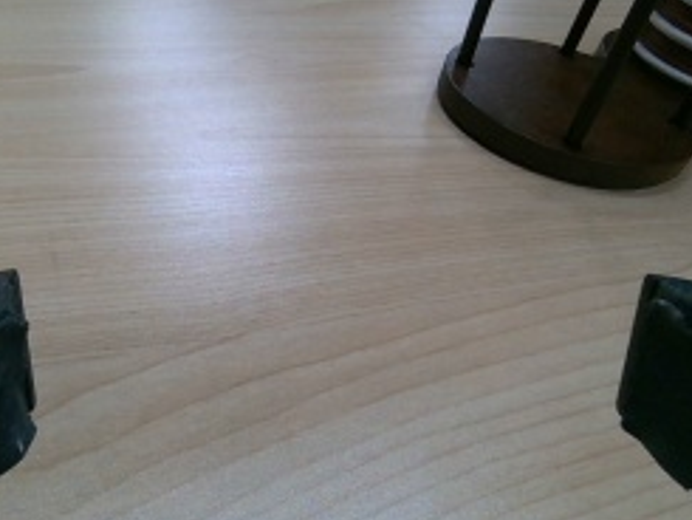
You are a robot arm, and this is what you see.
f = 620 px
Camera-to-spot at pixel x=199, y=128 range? about 22.3 centimetres
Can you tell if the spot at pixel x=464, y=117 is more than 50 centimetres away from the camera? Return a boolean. false
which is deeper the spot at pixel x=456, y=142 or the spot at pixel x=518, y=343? the spot at pixel x=456, y=142
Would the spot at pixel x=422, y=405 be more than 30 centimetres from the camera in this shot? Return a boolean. false
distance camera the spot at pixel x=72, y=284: about 15.4 centimetres
